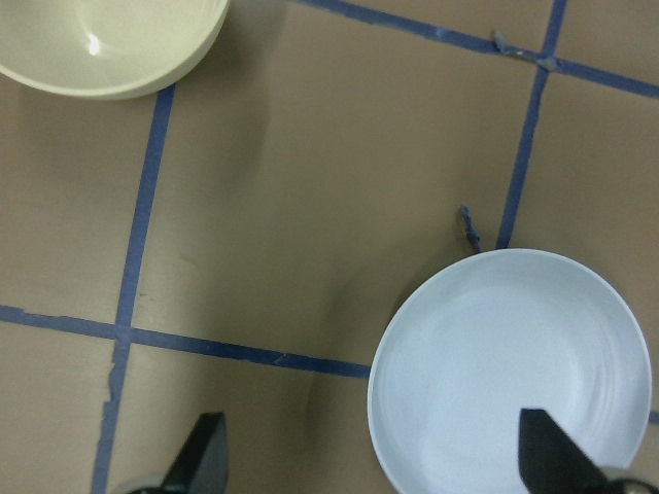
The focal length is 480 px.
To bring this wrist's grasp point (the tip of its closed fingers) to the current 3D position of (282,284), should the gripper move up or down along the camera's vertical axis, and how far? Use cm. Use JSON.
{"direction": "up", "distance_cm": 3.3}

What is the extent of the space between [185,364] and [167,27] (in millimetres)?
214

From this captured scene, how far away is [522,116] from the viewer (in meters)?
0.33

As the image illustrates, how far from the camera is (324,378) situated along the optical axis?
1.073 feet

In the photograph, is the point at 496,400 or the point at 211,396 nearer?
the point at 211,396

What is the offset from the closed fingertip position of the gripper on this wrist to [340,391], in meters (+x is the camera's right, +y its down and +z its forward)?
(-0.007, 0.041, 0.169)

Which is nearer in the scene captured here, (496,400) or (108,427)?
(108,427)

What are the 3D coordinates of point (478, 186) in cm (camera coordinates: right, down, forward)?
(10.1, -4.3, 33.2)

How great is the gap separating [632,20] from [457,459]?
1.108 ft

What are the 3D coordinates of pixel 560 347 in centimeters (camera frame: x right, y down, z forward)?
(16.4, 7.1, 34.3)

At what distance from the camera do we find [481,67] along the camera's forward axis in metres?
0.33

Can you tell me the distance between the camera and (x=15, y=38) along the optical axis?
258 mm

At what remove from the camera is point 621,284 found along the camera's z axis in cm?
34.7

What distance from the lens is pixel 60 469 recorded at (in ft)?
1.03

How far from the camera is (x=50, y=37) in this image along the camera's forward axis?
0.913ft

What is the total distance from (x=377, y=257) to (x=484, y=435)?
15.1cm

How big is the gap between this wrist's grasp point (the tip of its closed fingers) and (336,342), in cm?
16.7

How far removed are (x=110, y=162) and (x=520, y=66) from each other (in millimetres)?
282

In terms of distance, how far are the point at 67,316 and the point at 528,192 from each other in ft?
1.05

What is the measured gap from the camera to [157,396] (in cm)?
31.6

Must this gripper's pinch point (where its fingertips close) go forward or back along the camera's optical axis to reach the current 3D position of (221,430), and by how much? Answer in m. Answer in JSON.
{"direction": "back", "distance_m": 0.020}

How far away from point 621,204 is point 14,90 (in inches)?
16.34

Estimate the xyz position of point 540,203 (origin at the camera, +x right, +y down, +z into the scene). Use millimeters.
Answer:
(147, -32, 337)

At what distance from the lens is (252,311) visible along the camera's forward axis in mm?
319

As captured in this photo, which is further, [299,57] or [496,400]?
[496,400]
